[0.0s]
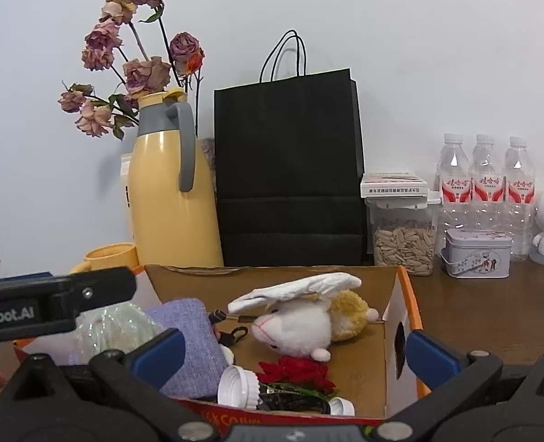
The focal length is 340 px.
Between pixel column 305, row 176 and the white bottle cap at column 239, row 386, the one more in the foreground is the white bottle cap at column 239, row 386.
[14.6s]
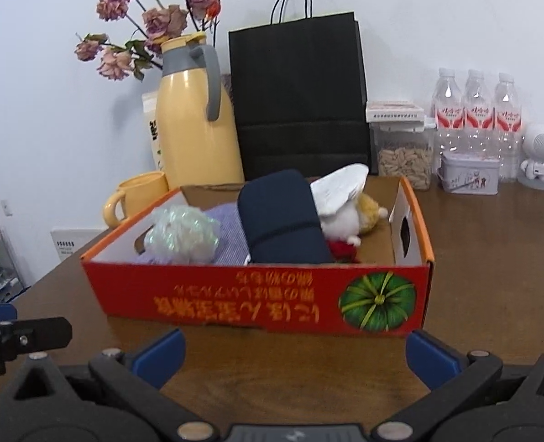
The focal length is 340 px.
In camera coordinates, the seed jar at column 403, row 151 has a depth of 21.7 inches.
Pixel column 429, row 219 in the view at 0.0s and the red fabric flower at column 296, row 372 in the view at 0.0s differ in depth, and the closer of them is the red fabric flower at column 296, row 372 in the view at 0.0s.
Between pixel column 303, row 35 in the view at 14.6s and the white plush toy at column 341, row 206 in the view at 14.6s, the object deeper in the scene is pixel column 303, row 35 in the view at 14.6s.
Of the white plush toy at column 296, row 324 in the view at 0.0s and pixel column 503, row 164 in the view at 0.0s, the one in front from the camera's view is the white plush toy at column 296, row 324 in the view at 0.0s.
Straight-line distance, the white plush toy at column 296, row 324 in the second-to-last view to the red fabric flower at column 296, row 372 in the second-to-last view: 1.4 inches.
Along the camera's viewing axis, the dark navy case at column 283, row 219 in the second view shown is 11.8 inches out.
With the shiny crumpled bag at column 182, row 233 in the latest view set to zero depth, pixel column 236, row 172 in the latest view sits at 12.1 inches.
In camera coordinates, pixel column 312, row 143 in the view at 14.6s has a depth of 24.4 inches.
